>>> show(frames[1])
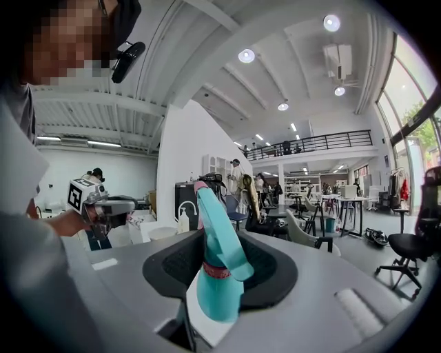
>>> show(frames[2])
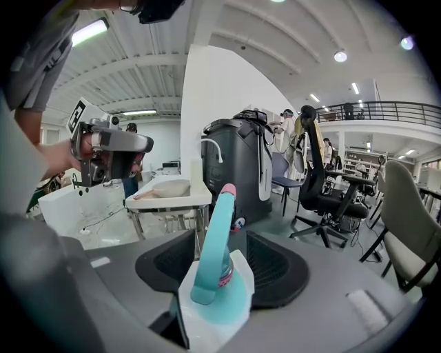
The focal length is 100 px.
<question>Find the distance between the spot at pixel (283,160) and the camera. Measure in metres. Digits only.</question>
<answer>1.5</answer>
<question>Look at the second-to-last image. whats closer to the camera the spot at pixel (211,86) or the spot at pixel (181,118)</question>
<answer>spot at pixel (181,118)</answer>
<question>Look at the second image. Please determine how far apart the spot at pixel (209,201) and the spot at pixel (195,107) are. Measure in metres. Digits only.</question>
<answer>1.1</answer>
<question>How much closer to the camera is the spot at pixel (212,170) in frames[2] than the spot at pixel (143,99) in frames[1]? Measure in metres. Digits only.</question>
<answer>0.3</answer>
